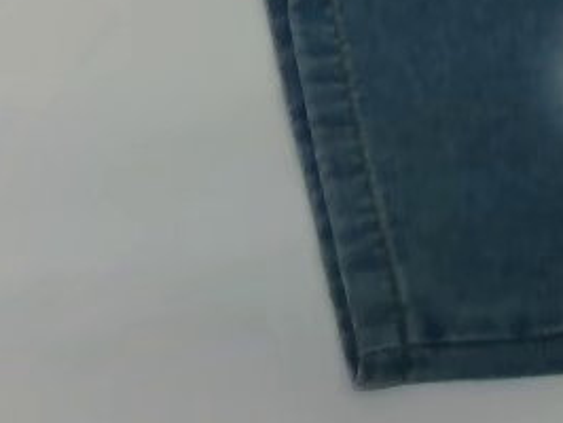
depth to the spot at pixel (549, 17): 45.5 cm
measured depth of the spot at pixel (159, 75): 47.5 cm
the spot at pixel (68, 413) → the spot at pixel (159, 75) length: 12.4 cm
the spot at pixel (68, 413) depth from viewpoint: 44.5 cm
